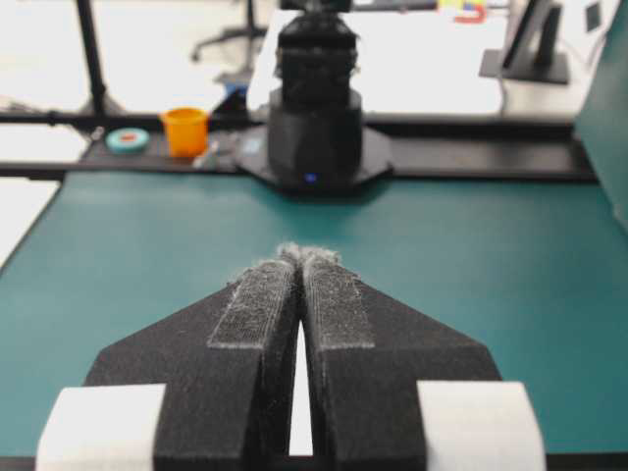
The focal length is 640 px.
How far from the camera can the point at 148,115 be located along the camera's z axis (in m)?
0.88

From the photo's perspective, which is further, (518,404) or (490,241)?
(490,241)

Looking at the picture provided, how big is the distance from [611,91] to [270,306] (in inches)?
30.64

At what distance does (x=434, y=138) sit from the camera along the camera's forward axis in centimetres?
89.8

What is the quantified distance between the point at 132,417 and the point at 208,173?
0.73 metres

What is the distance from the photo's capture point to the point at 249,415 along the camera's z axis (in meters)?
0.08

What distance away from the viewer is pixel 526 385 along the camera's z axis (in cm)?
50.8

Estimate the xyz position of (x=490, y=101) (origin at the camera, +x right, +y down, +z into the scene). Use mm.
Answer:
(305, -243, 1083)

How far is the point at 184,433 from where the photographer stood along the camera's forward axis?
7.7cm

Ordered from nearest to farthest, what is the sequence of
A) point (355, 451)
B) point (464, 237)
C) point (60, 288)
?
1. point (355, 451)
2. point (60, 288)
3. point (464, 237)

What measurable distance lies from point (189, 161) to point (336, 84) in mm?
218

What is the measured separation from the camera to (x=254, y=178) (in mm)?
782

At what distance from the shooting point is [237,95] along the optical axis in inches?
37.96

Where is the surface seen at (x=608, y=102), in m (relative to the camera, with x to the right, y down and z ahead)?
(0.363, -0.173, 0.775)

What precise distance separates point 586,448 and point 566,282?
210 mm

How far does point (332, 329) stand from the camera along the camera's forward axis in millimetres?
97

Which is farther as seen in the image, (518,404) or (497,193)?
(497,193)

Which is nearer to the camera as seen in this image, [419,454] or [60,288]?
[419,454]

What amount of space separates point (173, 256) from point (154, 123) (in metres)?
0.32

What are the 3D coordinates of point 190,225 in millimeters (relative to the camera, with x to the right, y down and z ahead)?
(-129, -21, 691)

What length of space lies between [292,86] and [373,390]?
675mm

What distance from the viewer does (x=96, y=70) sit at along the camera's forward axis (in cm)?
92.2

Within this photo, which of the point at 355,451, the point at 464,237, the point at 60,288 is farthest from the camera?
the point at 464,237
